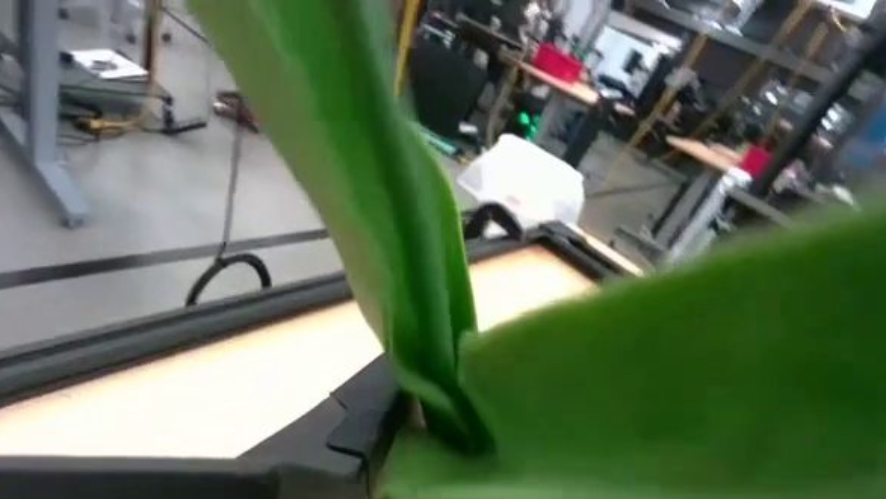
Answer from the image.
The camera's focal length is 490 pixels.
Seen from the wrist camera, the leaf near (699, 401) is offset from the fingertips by 2.1 cm right.
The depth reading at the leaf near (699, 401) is 6.0 cm.
